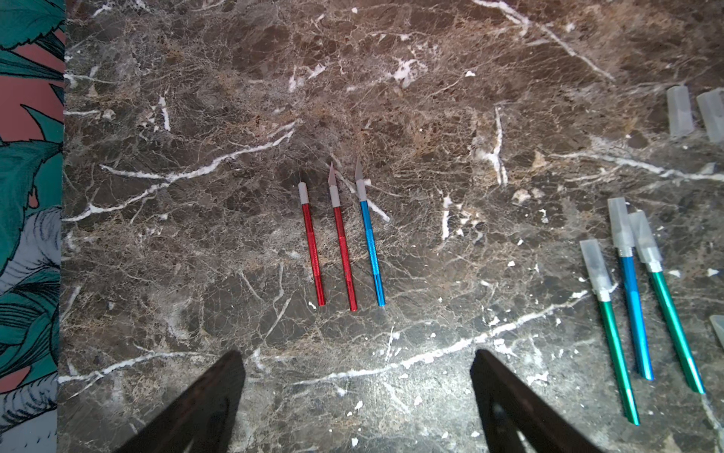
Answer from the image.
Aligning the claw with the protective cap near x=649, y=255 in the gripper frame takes 248 millimeters right and 34 millimeters down.
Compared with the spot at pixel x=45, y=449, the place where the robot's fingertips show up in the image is higher.
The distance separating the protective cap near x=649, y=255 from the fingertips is 276 millimeters.
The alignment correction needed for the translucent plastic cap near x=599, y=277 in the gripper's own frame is 208 millimeters right and 50 millimeters down.
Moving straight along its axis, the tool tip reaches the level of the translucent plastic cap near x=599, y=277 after 109 millimeters.
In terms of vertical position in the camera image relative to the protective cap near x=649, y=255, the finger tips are further down.
